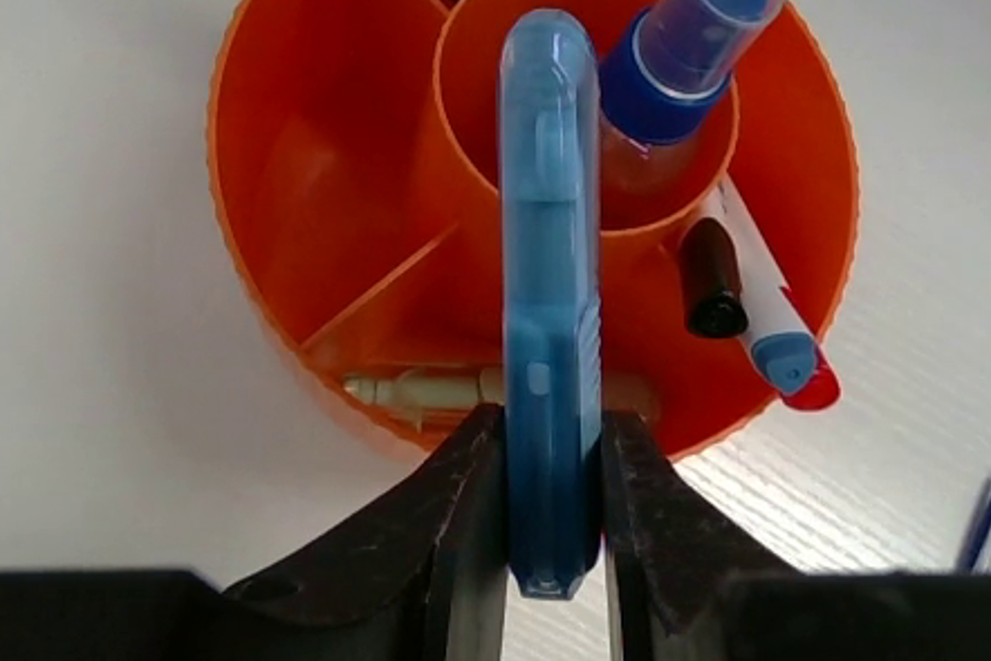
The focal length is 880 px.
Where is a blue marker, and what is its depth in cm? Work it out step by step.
Location: (548, 59)
Opposite edges: (505, 305), (597, 304)
Span in pixels = sqrt((597 - 505)**2 + (305 - 304)**2) = 92 px
True span ~ 1.2 cm
Distance = focal length * true span / span in pixels = 880 * 1.2 / 92 = 11.5 cm
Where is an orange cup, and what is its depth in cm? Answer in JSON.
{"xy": [353, 86], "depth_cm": 24.9}
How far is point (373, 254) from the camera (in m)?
0.265
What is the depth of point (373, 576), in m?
0.078
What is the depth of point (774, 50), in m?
0.217
